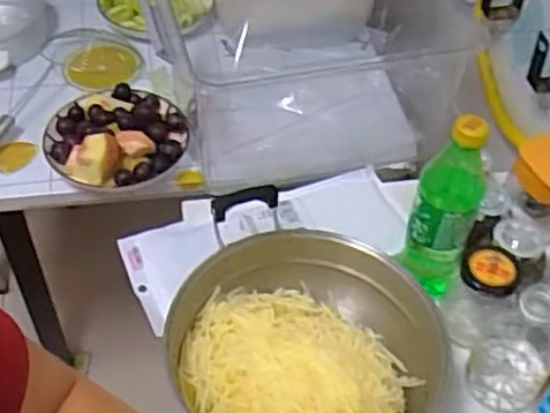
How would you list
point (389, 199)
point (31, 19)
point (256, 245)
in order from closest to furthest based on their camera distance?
1. point (256, 245)
2. point (389, 199)
3. point (31, 19)

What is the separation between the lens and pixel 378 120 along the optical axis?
1019mm

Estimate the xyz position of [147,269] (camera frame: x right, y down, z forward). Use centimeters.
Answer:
(-14.6, 7.2, 81.6)

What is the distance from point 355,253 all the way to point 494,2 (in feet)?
1.822

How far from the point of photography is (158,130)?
90.3 cm

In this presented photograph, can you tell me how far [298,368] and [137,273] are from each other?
0.799 feet

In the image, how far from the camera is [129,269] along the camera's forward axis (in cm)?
81.8

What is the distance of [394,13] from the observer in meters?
1.094

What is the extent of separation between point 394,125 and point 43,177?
47.8 centimetres

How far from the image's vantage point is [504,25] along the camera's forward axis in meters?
1.061

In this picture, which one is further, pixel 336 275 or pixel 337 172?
pixel 337 172

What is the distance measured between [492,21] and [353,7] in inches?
7.95

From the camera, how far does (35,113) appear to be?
99.6 cm

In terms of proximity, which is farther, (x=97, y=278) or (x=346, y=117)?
(x=97, y=278)

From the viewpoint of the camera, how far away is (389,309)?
0.746 metres

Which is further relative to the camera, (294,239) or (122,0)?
(122,0)

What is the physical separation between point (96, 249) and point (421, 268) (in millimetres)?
885

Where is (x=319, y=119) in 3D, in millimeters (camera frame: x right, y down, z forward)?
(62, -121, 1007)

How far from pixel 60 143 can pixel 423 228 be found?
46.9cm

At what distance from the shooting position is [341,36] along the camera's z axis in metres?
1.079

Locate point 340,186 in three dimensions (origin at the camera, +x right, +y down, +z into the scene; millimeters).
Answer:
(82, -25, 912)

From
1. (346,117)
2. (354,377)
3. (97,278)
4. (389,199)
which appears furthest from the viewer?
(97,278)

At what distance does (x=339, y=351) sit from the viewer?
26.97 inches
